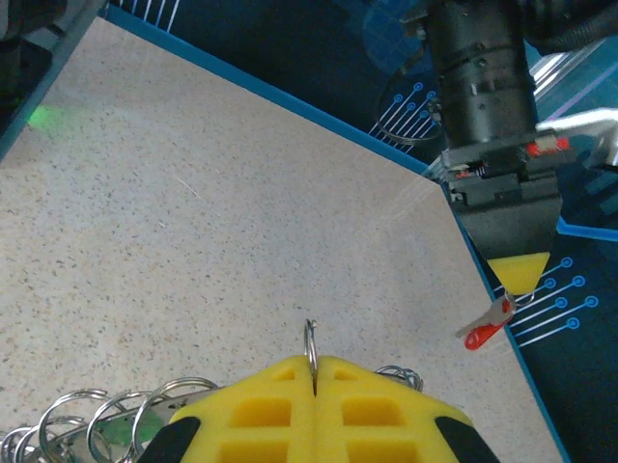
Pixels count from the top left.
The depth of pixel (223, 127) is 533 mm.
The depth of pixel (480, 79) is 228 mm.
The depth of pixel (221, 153) is 495 mm.
The depth of pixel (419, 302) is 543 mm.
The depth of pixel (196, 159) is 463 mm.
The depth of pixel (547, 446) is 510 mm.
Pixel (221, 153) lies at a distance from pixel (223, 127) of about 59 mm.
